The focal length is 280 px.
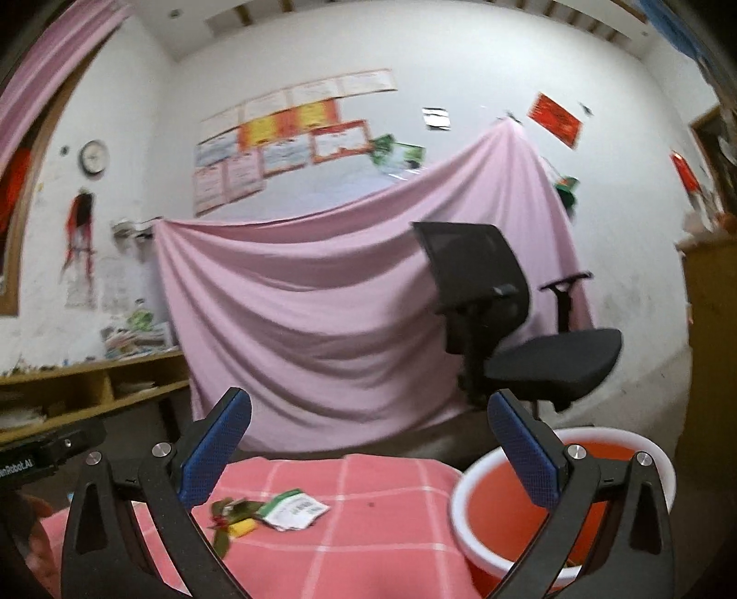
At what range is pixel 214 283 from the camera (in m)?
1.072

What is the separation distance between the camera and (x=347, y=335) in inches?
40.70

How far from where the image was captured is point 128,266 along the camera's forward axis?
109.0 centimetres

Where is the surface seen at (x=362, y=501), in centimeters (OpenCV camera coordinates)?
(-0.4, 22.3, 27.3)

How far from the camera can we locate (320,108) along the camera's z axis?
46.31 inches

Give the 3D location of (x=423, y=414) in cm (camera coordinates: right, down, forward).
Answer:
(22.2, 41.0, 102.2)

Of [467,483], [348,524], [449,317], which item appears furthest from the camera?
[449,317]

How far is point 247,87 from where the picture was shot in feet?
3.989

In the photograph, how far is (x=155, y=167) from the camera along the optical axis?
4.021ft

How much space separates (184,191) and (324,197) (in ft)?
2.655

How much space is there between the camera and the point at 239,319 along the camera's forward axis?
1.062m

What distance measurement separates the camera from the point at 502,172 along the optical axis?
42.11 inches

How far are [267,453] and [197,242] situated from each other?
38.37 inches

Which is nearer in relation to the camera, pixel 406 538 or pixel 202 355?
pixel 406 538

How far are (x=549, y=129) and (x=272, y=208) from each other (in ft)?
5.062

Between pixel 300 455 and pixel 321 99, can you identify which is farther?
pixel 321 99

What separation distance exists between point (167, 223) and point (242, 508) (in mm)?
1360
